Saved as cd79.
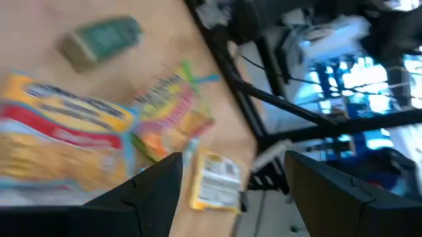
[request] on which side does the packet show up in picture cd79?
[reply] left
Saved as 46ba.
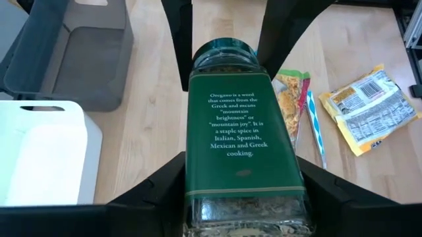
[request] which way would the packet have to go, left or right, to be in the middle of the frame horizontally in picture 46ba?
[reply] left
